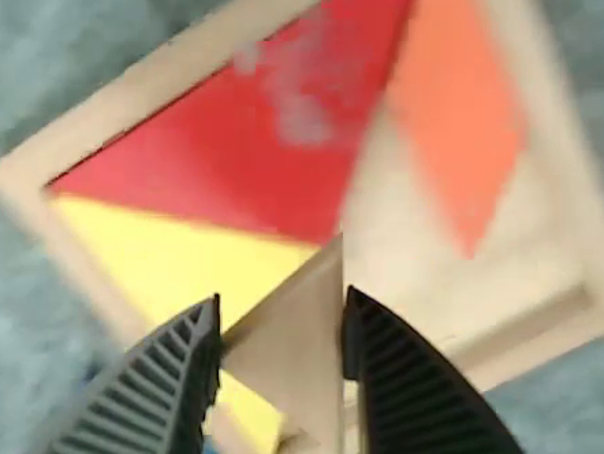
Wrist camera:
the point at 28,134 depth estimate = 5.8 inches
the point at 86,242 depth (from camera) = 5.9 inches
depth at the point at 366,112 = 5.5 inches
